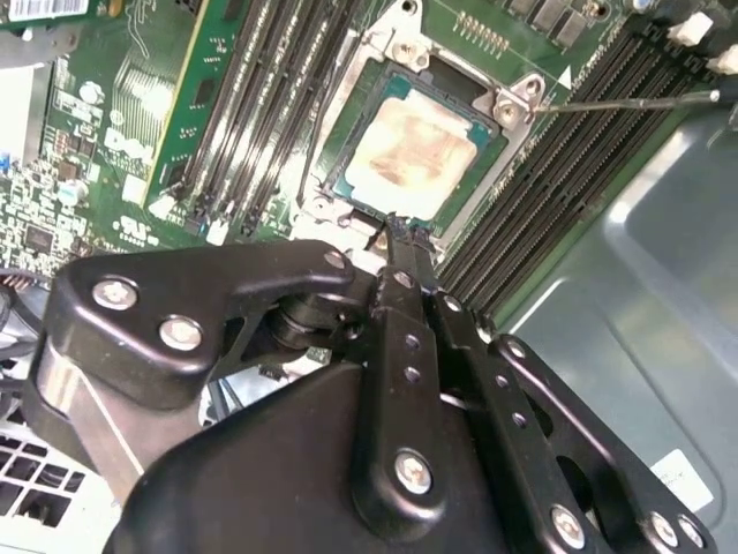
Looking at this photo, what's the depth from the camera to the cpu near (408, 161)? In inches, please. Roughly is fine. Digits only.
7
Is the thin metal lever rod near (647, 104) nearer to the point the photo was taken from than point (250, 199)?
yes
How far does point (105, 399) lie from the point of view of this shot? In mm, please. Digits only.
64
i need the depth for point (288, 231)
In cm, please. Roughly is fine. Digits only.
21
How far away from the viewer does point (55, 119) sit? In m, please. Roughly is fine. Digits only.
0.18
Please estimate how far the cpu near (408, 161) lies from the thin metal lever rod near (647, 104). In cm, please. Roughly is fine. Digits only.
8
